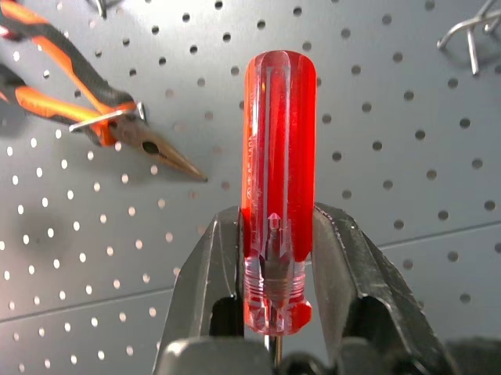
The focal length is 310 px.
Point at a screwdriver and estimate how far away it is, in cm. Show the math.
Location: (277, 207)
Endpoints: (241, 206), (313, 208)
Size in pixels = √((313 − 241)² + (208 − 206)²) = 72 px
Actual size ≈ 2.4 cm
Depth = focal length × actual size / size in pixels = 310 × 2.4 / 72 = 10.3 cm
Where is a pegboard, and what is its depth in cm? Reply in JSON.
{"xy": [102, 224], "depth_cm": 22.1}
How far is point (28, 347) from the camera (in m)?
0.24
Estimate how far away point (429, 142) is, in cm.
17.7
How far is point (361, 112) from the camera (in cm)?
18.5
